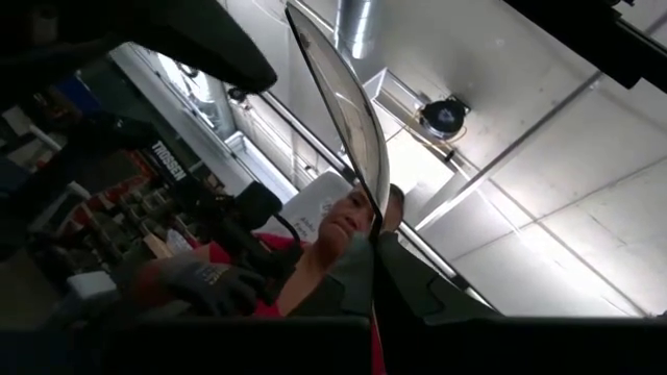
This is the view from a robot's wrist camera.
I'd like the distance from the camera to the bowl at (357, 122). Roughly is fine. 10 centimeters
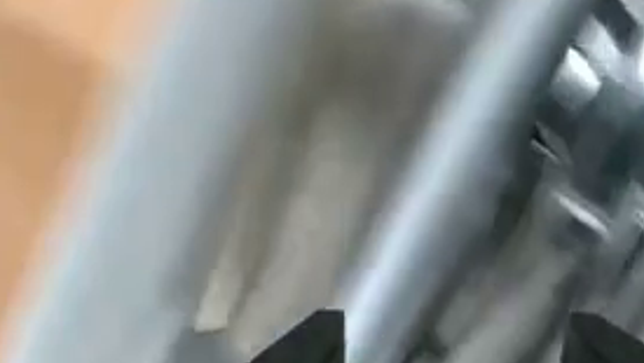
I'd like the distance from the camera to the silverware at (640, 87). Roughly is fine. 14 centimeters
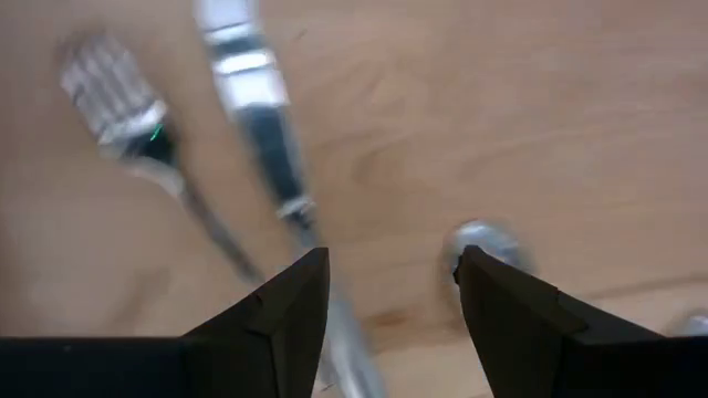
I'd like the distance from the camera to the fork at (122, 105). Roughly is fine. 12 centimeters
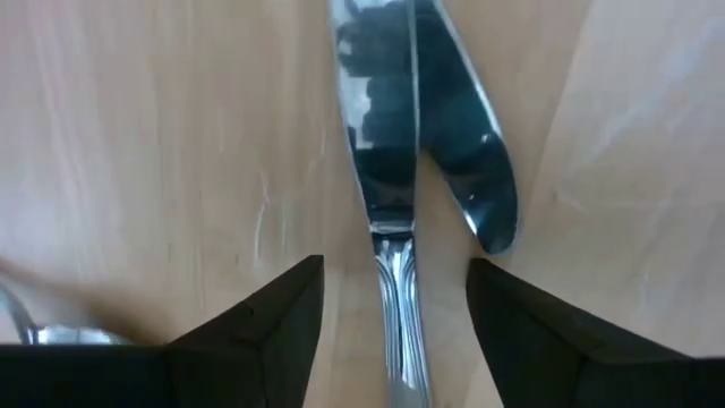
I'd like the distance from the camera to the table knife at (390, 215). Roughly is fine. 8 centimeters
